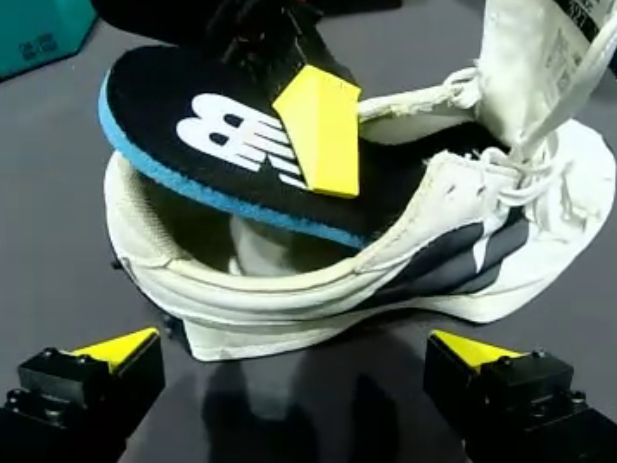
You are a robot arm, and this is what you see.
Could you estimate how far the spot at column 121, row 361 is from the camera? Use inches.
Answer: 2.9 inches
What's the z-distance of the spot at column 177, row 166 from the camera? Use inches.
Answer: 3.0 inches
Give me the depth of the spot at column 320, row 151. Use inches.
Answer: 4.2 inches
